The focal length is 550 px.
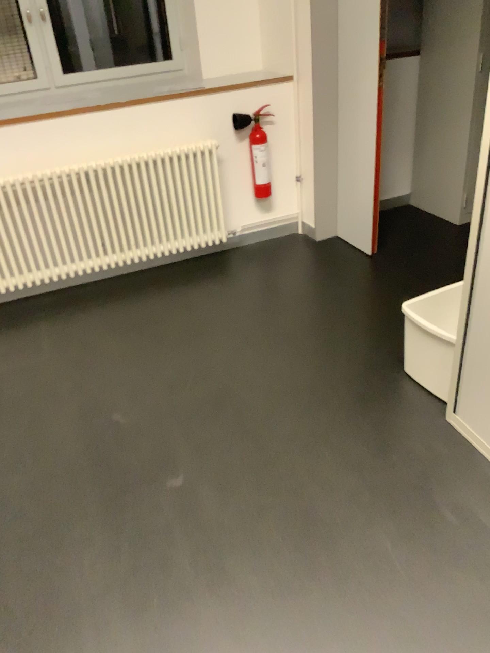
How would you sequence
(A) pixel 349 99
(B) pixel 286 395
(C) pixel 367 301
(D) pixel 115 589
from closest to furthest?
1. (D) pixel 115 589
2. (B) pixel 286 395
3. (C) pixel 367 301
4. (A) pixel 349 99

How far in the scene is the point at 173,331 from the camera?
2.69 m

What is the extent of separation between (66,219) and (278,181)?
1.35 metres

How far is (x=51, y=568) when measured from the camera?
160 centimetres

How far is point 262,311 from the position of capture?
2.80 metres

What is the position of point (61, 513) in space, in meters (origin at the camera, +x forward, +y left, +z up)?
(1.78, 0.59, -0.63)

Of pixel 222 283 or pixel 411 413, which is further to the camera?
pixel 222 283

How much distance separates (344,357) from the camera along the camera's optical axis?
7.82 ft

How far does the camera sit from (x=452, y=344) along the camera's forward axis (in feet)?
6.25

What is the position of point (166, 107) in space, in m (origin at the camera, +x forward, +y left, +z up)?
(3.04, 0.43, 1.18)

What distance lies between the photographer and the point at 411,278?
9.66 ft

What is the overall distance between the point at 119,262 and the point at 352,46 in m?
1.73

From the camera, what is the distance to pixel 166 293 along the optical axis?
3.06 m

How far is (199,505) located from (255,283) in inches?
61.1

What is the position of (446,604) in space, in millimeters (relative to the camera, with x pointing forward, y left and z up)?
(1413, -522, -735)

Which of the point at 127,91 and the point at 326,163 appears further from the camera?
the point at 127,91

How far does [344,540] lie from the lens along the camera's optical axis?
1.60 metres

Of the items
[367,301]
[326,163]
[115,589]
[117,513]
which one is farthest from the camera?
[326,163]

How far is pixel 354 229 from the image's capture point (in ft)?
10.8

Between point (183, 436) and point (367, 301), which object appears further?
point (367, 301)

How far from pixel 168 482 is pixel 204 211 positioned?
1810 millimetres

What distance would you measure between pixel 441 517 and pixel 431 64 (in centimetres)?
286

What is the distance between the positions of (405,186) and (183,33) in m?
1.82
